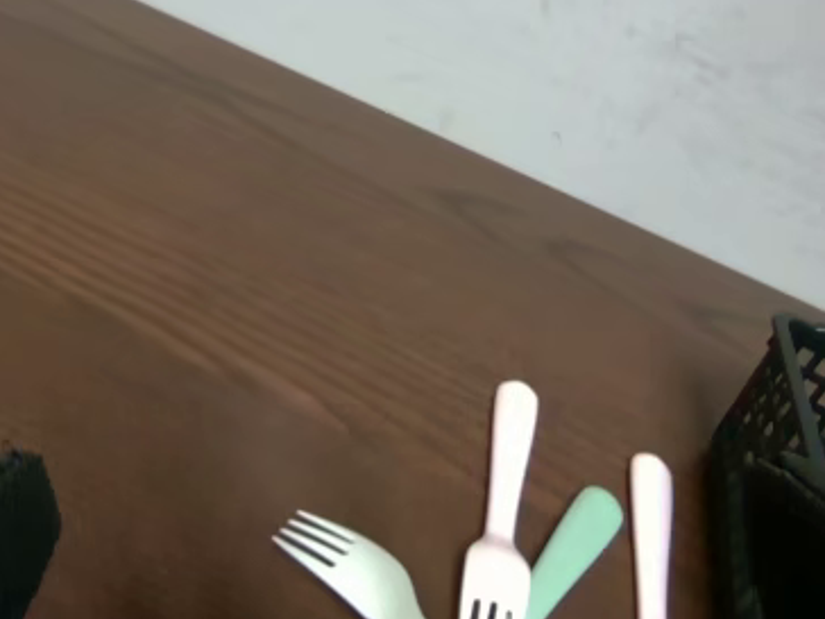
Question: What distance lies between the white fork at (499, 572) and the tips of the gripper, in mm?
Answer: 235

